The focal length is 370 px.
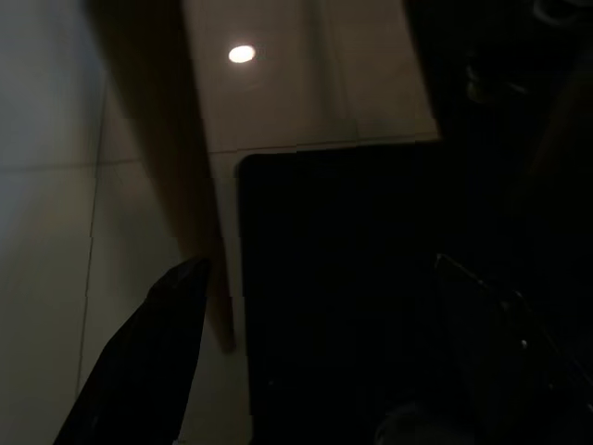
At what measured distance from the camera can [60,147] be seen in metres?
0.892

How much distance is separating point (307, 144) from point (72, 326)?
64.8 centimetres

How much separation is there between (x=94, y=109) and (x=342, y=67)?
2.120 ft

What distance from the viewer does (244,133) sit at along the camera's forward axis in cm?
89.8

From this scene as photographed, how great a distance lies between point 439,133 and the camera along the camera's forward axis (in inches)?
34.95

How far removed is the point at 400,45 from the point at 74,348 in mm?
1063

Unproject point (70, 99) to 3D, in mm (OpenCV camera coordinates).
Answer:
(-583, -319, 937)

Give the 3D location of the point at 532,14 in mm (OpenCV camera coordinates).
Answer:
(654, -580, 1007)

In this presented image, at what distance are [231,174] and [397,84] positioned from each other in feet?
1.580

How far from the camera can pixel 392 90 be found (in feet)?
3.058

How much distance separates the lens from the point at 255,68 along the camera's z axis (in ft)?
3.177

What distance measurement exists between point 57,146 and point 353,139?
0.724 m

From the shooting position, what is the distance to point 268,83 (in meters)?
0.949

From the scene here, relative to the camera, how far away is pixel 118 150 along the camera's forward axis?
88.7 cm

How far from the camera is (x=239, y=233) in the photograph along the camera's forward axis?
2.661 feet

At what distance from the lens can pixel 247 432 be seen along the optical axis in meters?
0.687

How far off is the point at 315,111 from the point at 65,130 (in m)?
0.627

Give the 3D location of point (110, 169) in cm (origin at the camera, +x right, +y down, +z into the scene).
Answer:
(-44.4, -12.9, 87.2)
